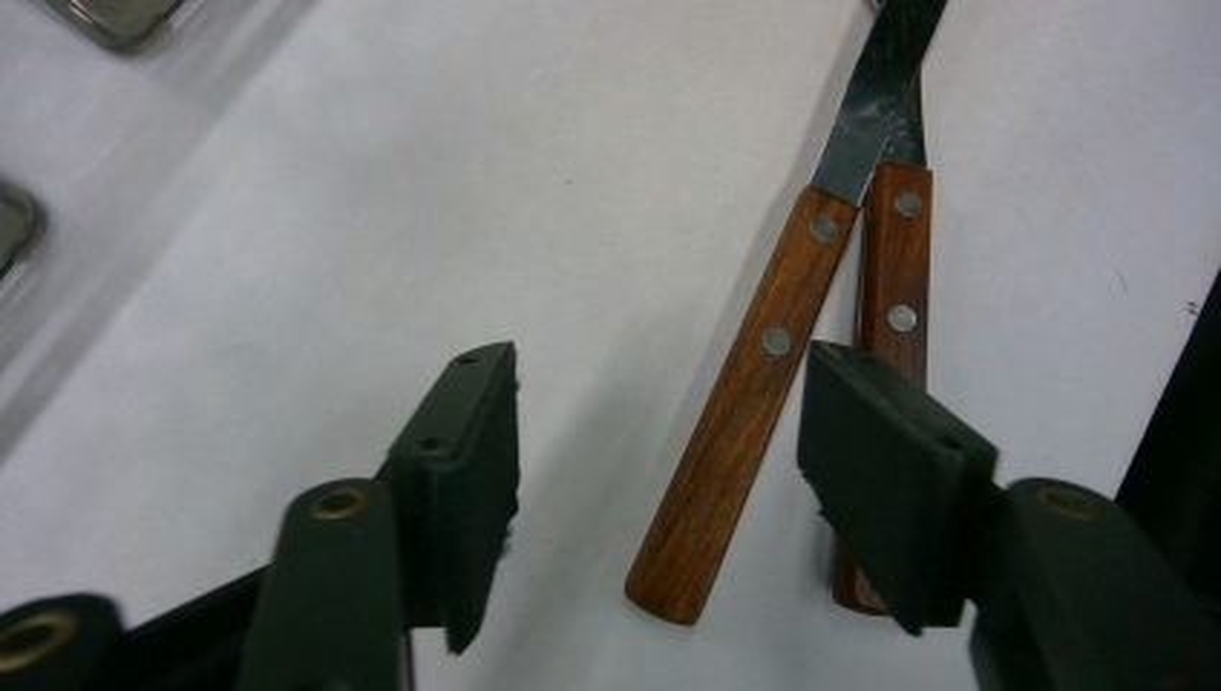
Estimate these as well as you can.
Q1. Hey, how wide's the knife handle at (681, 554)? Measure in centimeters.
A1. 1.5

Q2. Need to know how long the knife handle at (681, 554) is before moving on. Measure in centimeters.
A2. 10.0

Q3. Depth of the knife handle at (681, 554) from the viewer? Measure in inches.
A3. 5.1

